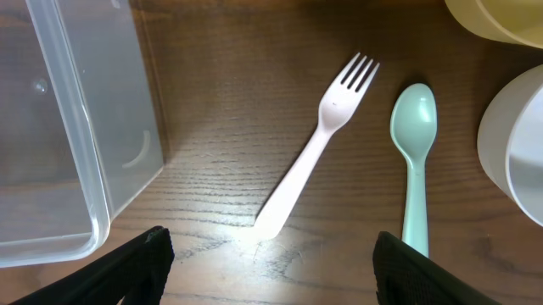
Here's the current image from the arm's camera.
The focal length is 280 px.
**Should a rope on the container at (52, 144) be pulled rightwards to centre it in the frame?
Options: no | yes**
yes

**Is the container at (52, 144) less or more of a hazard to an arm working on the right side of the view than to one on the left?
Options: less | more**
less

